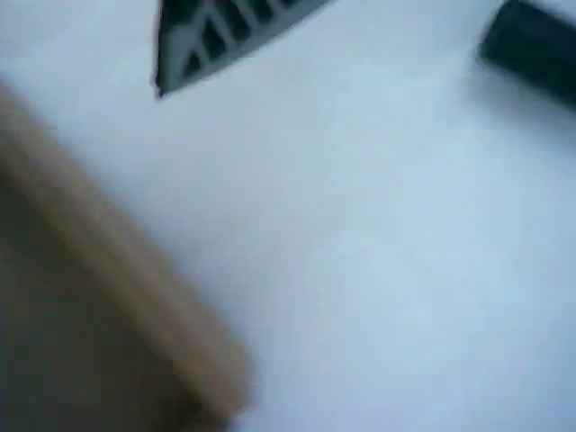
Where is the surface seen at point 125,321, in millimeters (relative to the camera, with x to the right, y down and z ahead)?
(-88, 63, 229)

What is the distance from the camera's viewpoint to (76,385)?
0.221 metres

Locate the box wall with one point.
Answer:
[117,269]

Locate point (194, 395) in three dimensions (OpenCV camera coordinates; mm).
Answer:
(-49, 104, 229)

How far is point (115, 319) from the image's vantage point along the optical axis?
9.00 inches

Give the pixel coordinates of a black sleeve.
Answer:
(530, 45)

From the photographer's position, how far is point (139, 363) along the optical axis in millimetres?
227

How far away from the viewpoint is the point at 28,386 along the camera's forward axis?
0.217 m

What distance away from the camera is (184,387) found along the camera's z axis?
0.750ft

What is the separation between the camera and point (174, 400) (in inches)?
8.91

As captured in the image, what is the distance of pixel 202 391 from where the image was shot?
230 mm

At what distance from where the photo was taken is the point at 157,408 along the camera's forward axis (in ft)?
0.737
